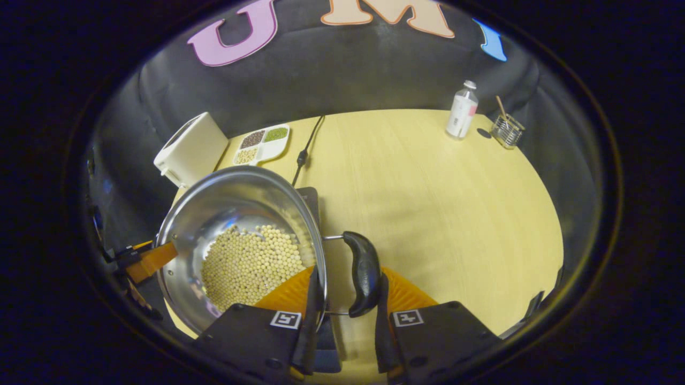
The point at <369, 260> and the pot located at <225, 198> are 0.22 m apart.
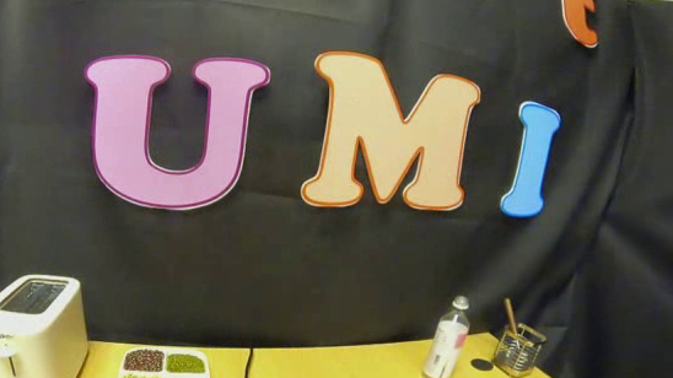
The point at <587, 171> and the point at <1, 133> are 1.27 m apart.
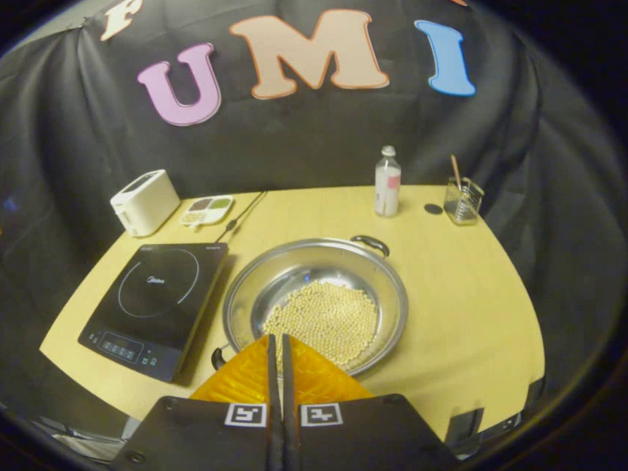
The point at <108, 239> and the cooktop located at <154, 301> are 0.60 m apart.
